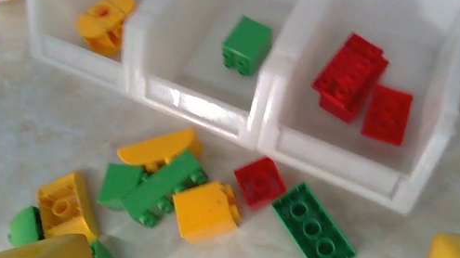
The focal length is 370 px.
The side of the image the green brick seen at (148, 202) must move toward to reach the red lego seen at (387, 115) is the right.
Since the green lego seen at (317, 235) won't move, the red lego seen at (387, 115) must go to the left in the image to meet it.
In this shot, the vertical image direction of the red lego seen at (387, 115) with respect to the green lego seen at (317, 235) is up.
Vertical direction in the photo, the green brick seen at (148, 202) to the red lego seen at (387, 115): up.
